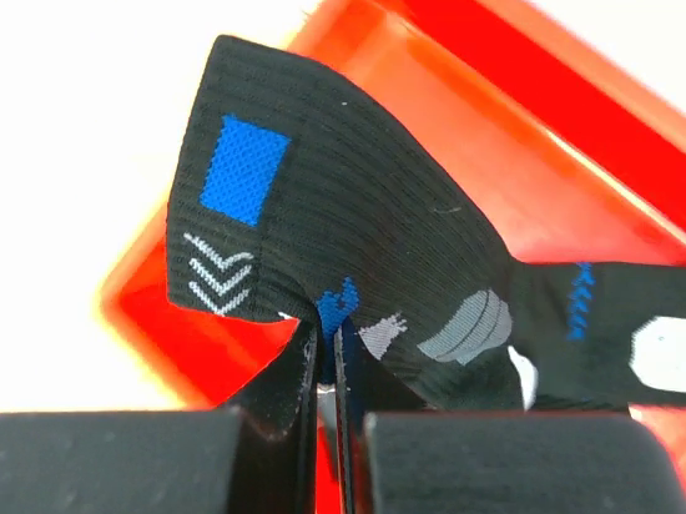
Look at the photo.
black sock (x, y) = (362, 237)
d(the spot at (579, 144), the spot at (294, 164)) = 9.9 in
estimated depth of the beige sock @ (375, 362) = No beige sock in view
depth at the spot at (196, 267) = 5.1 in
